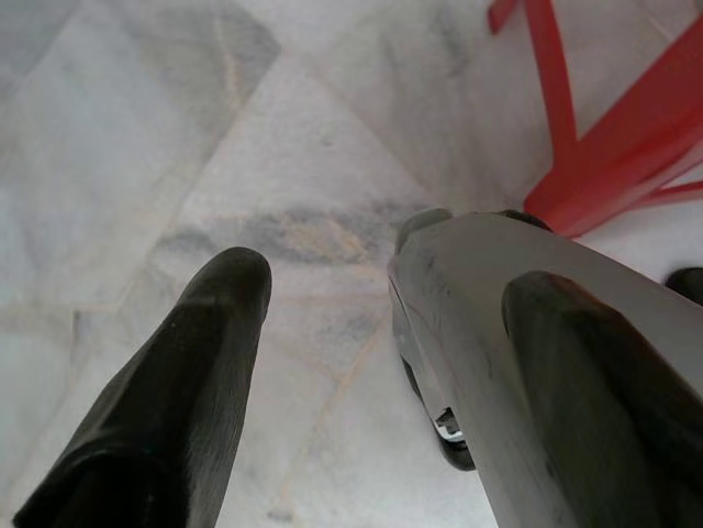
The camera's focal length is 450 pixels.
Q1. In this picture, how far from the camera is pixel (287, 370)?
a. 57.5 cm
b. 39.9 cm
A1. a. 57.5 cm

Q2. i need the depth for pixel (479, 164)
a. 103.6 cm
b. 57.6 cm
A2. b. 57.6 cm

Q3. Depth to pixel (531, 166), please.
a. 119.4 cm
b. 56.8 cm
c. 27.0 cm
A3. b. 56.8 cm

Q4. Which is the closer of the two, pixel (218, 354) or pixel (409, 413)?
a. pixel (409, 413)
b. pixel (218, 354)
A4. b. pixel (218, 354)

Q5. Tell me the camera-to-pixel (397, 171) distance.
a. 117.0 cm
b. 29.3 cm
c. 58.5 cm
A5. c. 58.5 cm

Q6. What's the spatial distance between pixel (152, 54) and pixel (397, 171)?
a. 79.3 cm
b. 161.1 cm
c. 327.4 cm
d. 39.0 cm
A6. d. 39.0 cm

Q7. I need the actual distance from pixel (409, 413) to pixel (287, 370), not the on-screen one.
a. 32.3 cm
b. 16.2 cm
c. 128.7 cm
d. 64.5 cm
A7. b. 16.2 cm

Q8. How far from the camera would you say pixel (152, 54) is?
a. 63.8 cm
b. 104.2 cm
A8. a. 63.8 cm

